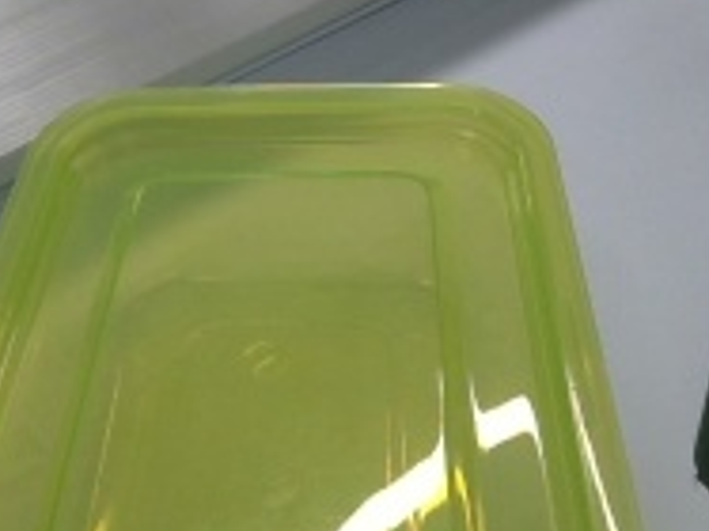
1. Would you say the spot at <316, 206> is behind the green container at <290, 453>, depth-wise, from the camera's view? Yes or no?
Yes.
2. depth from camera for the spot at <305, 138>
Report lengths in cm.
24.6 centimeters.
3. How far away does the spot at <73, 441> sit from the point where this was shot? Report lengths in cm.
18.0 centimeters.
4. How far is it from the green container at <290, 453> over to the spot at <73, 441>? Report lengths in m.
0.050 meters.
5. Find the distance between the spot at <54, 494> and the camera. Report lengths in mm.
171 millimeters.
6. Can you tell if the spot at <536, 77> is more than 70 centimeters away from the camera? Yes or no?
No.
